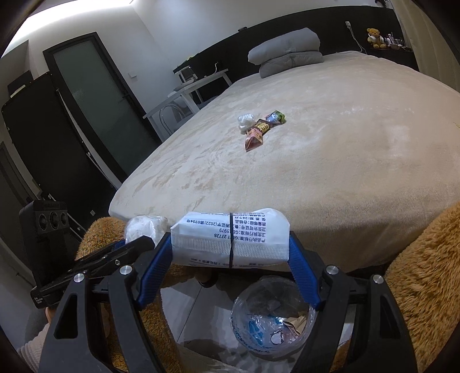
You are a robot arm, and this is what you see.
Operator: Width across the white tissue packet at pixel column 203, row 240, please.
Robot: approximately 1.3 inches
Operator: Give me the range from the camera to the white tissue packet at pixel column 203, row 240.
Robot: approximately 4.0 inches
